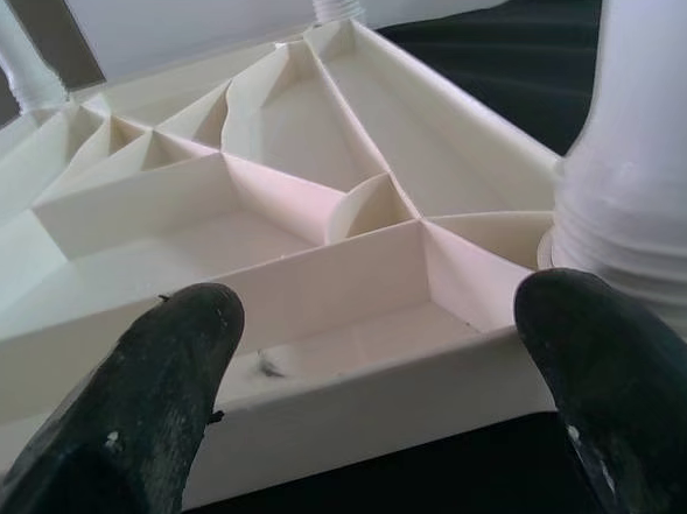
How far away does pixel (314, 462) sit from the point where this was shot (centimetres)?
10.9
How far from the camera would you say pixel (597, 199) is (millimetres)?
94
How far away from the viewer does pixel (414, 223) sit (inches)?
5.4
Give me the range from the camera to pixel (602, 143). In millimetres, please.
91
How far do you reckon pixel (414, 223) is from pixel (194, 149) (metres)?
0.158
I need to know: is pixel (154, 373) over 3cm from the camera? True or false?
true
